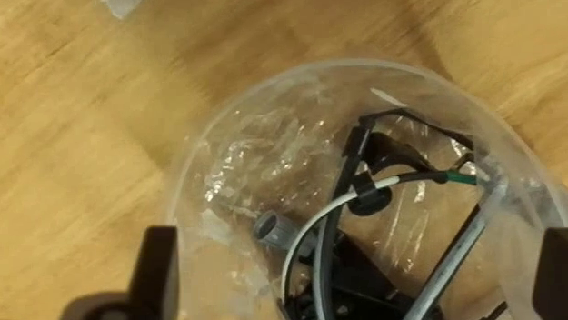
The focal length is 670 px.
Q: does the spot at (517, 220) sit further than 700 millimeters away from the lens
Answer in JSON.
A: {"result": false}
Q: Based on this photo, what's the distance between the spot at (39, 215) and the spot at (463, 43)? Measure in mm. Answer in JSON.
A: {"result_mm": 236}
Q: distance the spot at (430, 319) and the spot at (301, 174)
Measure in mm. Answer in JSON.
A: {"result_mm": 118}
